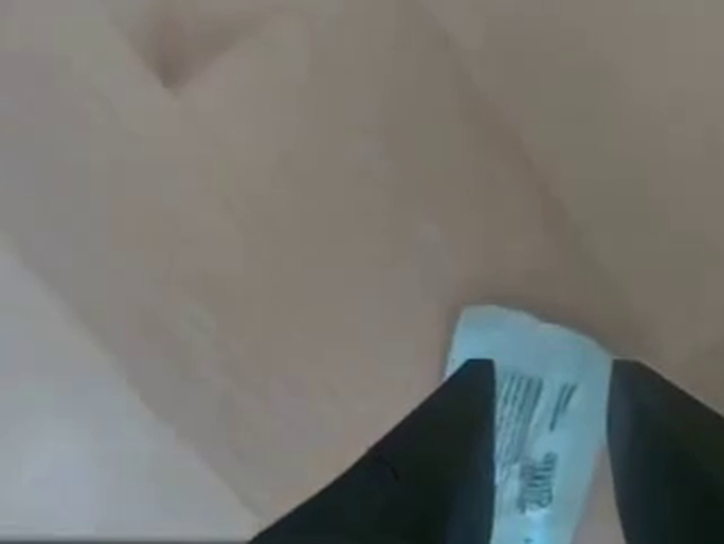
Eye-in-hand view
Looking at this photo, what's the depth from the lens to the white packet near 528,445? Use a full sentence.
The camera depth at the white packet near 528,445 is 15.0 cm.
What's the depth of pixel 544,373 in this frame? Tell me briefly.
The camera depth at pixel 544,373 is 14.6 cm.
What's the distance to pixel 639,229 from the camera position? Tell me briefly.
Pixel 639,229 has a depth from the camera of 13.4 cm.
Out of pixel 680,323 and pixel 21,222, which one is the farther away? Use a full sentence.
As for pixel 680,323 and pixel 21,222, the farther away is pixel 21,222.
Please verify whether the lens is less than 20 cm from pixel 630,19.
Yes.
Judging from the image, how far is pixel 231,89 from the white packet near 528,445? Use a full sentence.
From pixel 231,89 to the white packet near 528,445 it is 9.2 cm.
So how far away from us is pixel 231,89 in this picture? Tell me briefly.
The camera is separated from pixel 231,89 by 14.3 cm.
